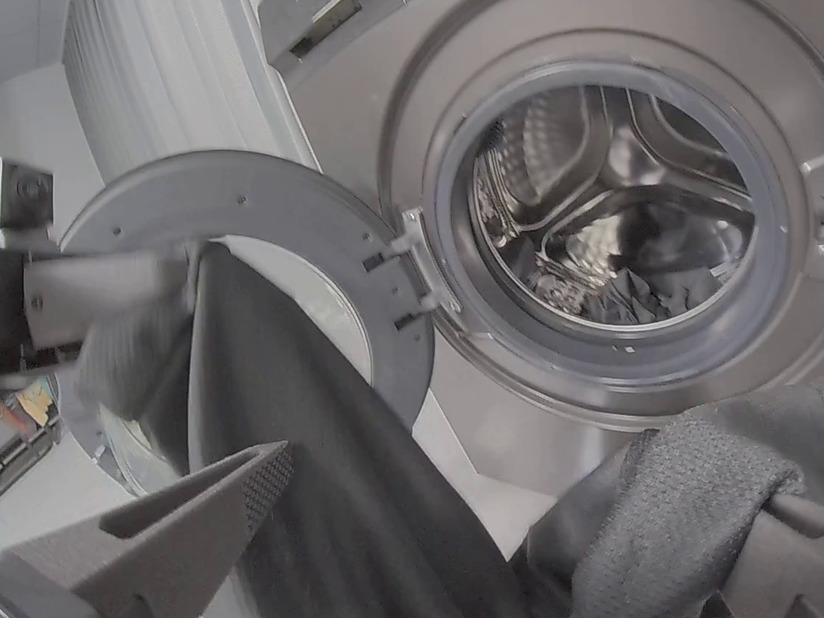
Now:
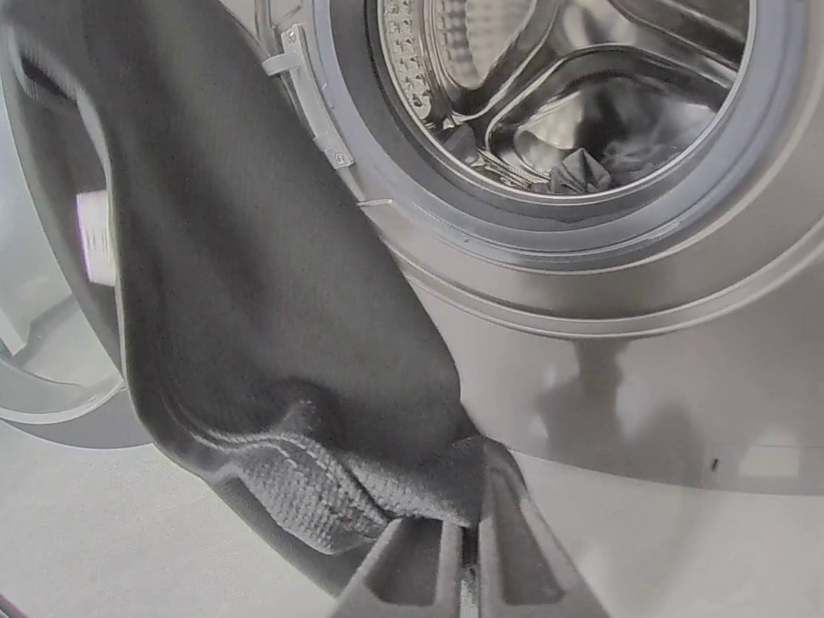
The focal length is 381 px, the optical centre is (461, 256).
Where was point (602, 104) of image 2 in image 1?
[640, 211]
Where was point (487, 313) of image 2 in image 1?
[555, 409]
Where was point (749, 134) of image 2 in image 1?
[740, 324]
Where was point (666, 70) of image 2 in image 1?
[691, 198]
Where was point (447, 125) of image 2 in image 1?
[510, 235]
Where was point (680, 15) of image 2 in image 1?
[703, 155]
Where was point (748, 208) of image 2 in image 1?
[739, 361]
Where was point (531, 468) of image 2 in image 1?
hidden
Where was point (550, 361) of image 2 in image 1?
[606, 443]
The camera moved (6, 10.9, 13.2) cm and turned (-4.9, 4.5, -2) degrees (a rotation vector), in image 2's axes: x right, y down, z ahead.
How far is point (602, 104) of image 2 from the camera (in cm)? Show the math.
In image 1: (640, 211)
Lens distortion: too large to triangulate
Depth by eye ≈ 49.6 cm
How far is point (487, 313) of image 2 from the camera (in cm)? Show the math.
In image 1: (555, 409)
Lens distortion: too large to triangulate
Depth by eye ≈ 34.2 cm
